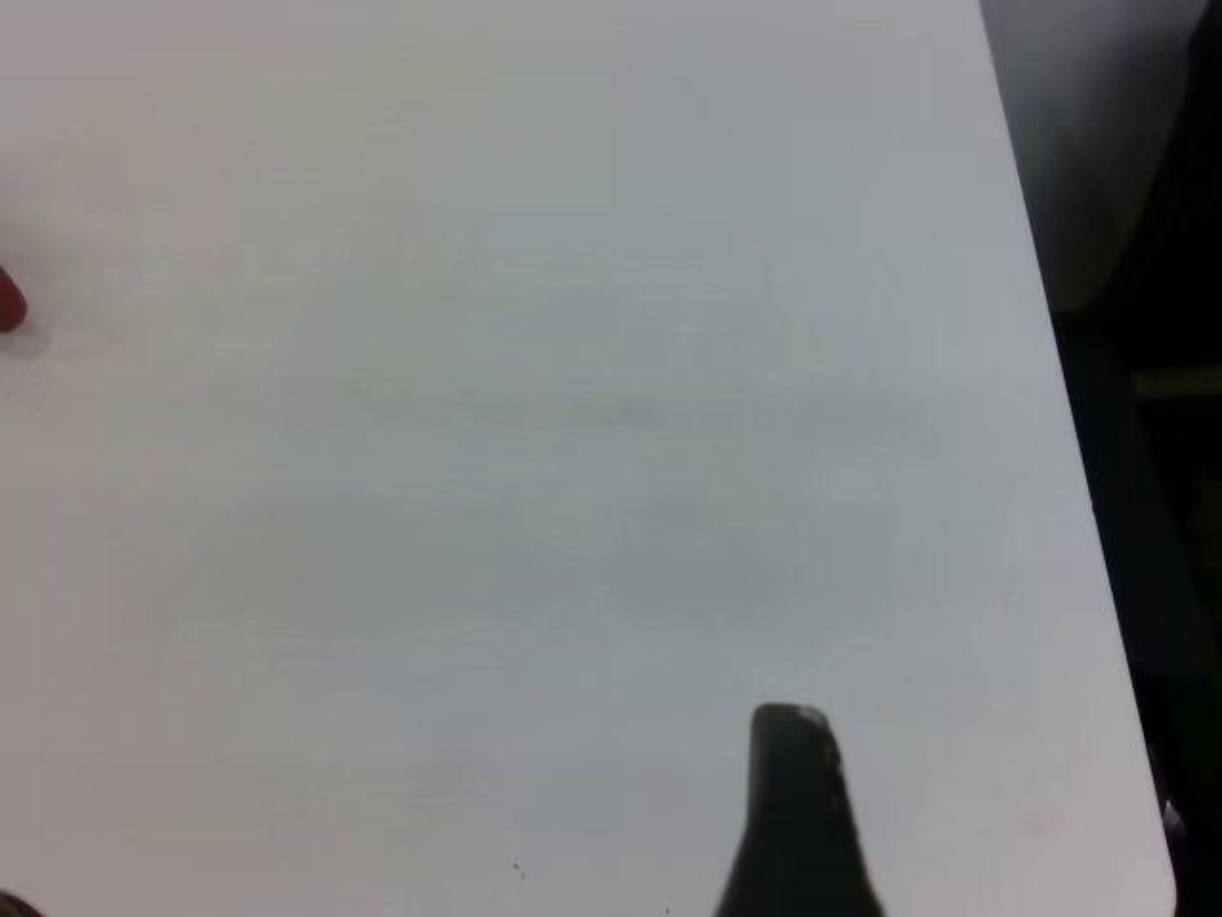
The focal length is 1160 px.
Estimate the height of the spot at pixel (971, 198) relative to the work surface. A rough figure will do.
approximately 0 centimetres

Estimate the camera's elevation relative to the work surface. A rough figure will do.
approximately 47 centimetres

